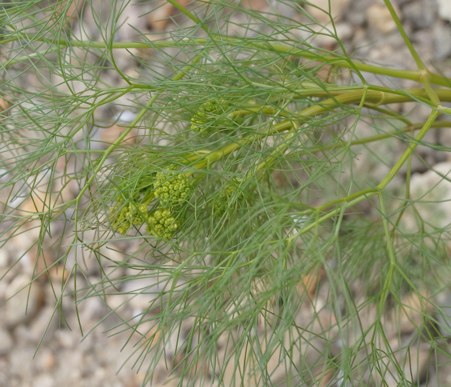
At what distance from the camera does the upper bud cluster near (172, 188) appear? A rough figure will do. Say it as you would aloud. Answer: eight inches
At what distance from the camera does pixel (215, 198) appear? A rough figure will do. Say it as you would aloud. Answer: nine inches
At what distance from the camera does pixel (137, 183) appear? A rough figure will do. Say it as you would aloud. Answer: nine inches
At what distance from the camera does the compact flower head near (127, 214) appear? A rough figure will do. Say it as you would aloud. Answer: eight inches
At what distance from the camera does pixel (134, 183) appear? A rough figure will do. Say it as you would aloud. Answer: nine inches
